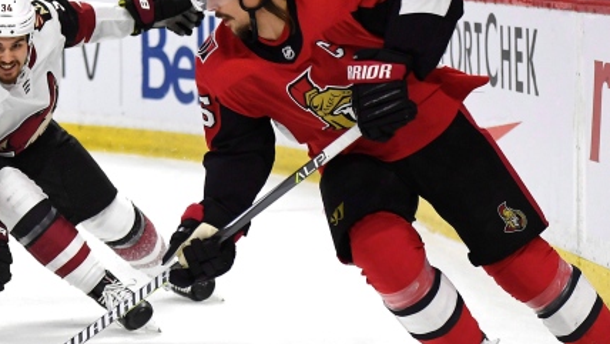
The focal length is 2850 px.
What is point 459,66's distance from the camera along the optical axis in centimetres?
1010

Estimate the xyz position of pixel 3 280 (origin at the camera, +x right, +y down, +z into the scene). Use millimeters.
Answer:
(-705, 253, 6665)

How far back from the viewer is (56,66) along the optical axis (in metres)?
7.72

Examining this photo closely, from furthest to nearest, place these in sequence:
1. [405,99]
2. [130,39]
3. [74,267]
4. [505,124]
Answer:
[130,39]
[505,124]
[74,267]
[405,99]

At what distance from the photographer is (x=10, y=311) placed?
8.28m

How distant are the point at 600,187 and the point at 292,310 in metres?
1.01

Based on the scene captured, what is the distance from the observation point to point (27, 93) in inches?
291

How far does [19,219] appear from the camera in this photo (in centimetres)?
734

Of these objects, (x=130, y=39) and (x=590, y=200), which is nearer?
(x=590, y=200)

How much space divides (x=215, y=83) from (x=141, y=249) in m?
2.52

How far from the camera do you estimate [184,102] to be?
45.2ft

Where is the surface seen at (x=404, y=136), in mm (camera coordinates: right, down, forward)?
(198, -71, 5711)

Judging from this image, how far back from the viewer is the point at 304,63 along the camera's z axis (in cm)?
561

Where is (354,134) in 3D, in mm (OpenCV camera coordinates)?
(97, -73, 5643)

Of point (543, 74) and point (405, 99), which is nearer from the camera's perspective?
point (405, 99)

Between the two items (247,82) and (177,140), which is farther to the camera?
(177,140)

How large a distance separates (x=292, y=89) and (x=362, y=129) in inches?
10.8

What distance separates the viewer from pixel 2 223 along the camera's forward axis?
6.89 metres

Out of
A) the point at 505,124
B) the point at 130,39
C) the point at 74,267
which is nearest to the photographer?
the point at 74,267

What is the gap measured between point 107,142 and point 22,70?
707cm

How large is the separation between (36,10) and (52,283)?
1.65 metres

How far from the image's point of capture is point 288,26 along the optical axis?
5.56 metres

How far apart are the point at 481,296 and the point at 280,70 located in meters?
2.72
